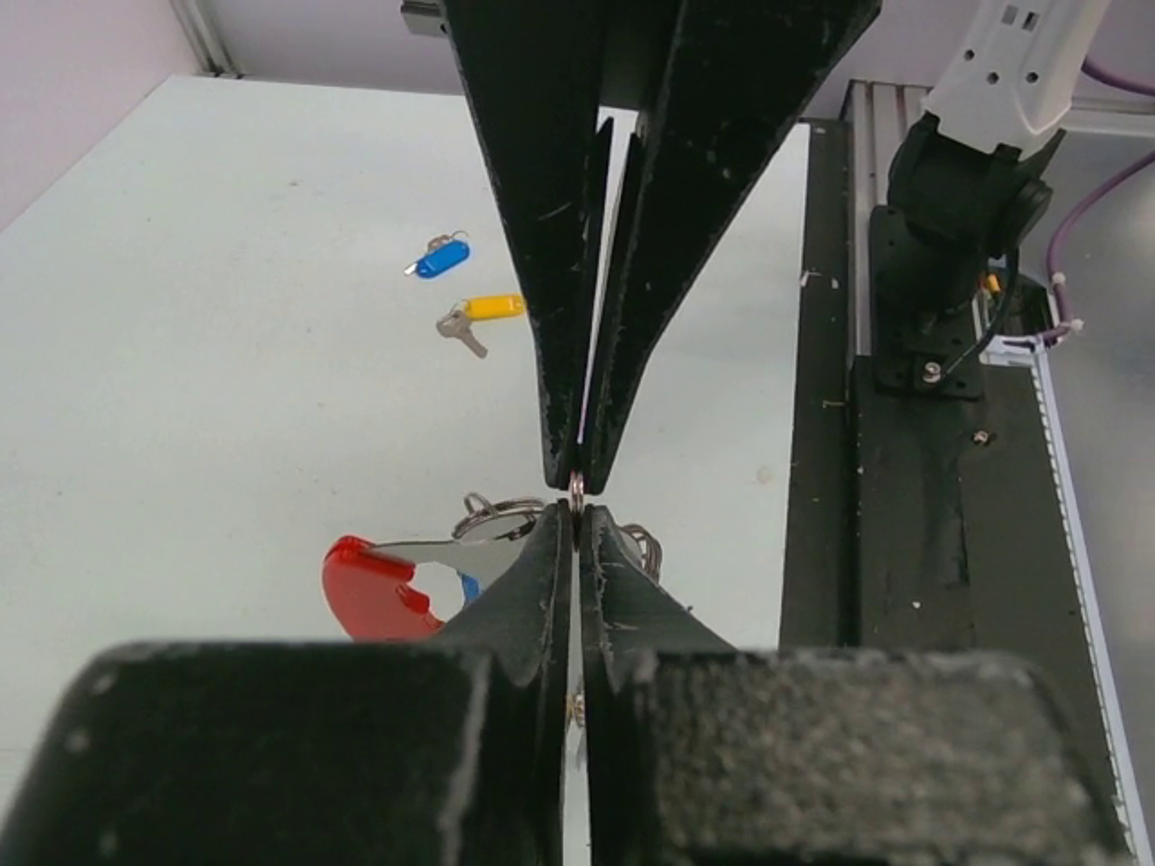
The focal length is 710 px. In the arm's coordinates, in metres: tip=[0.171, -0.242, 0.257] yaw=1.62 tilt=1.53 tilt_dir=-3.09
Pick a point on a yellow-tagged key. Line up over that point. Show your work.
Yellow-tagged key: at (498, 305)
Spot straight below the gripper: (607, 779)
Error right in the image ≈ -0.075 m
Error up in the image ≈ 0.334 m
Image right, in the arm's axes = (cos(yaw), sin(yaw)) = (cos(1.62), sin(1.62)) = (-0.049, 0.999)
Image up, in the arm's axes = (-sin(yaw), cos(yaw)) = (-0.999, -0.049)
Move = error right × image right + error up × image up = -0.075 × (-0.049, 0.999) + 0.334 × (-0.999, -0.049) = (-0.330, -0.091) m
Target = tip + move = (0.171, -0.242) + (-0.330, -0.091) = (-0.159, -0.333) m
Distance to move = √((-0.330)² + (-0.091)²) = 0.342 m
Lined up to begin with (within 0.02 m)? 0.342 ≥ 0.02, so no
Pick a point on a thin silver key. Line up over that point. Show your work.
Thin silver key: at (455, 325)
Spot straight below the gripper: (607, 779)
Error right in the image ≈ -0.108 m
Error up in the image ≈ 0.318 m
Image right, in the arm's axes = (cos(yaw), sin(yaw)) = (cos(1.62), sin(1.62)) = (-0.049, 0.999)
Image up, in the arm's axes = (-sin(yaw), cos(yaw)) = (-0.999, -0.049)
Move = error right × image right + error up × image up = -0.108 × (-0.049, 0.999) + 0.318 × (-0.999, -0.049) = (-0.312, -0.123) m
Target = tip + move = (0.171, -0.242) + (-0.312, -0.123) = (-0.141, -0.365) m
Distance to move = √((-0.312)² + (-0.123)²) = 0.335 m
Lined up to begin with (within 0.02 m)? 0.335 ≥ 0.02, so no
